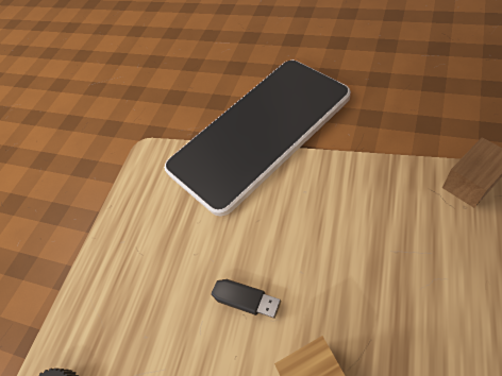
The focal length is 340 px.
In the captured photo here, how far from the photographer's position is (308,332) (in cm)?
19.9

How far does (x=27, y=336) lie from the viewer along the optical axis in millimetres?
247

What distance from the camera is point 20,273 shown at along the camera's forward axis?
0.915 ft

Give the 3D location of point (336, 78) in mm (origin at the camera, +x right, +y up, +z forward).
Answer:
(82, 101, 318)

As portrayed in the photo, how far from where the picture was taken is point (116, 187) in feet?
0.994

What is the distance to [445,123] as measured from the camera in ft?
0.858

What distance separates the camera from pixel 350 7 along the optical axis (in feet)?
1.218

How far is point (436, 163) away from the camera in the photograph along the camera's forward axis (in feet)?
0.794

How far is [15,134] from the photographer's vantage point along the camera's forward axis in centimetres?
37.6

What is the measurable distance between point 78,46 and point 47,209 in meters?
0.226

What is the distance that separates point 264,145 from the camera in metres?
0.280

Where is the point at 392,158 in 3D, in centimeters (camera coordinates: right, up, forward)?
(11.2, 2.2, 25.3)

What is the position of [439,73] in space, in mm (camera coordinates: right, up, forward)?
(169, 101, 292)
